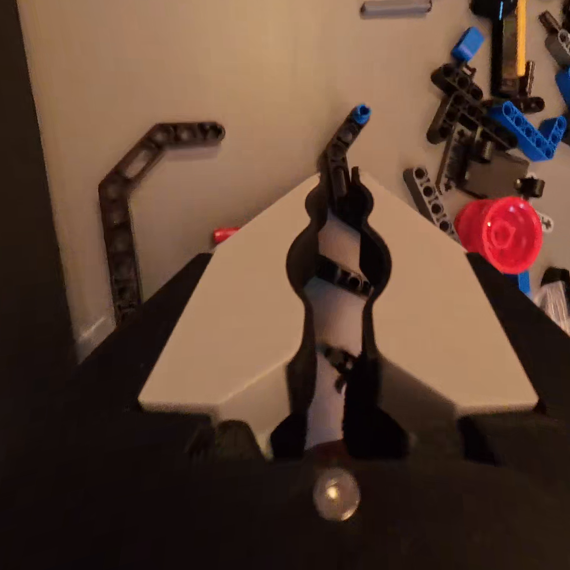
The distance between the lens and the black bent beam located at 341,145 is 142 millimetres.
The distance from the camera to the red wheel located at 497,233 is 160 millimetres.
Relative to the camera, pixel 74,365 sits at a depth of 137 millimetres.
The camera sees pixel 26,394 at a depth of 125 millimetres.
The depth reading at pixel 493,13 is 146 millimetres.
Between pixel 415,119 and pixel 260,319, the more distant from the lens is pixel 415,119.
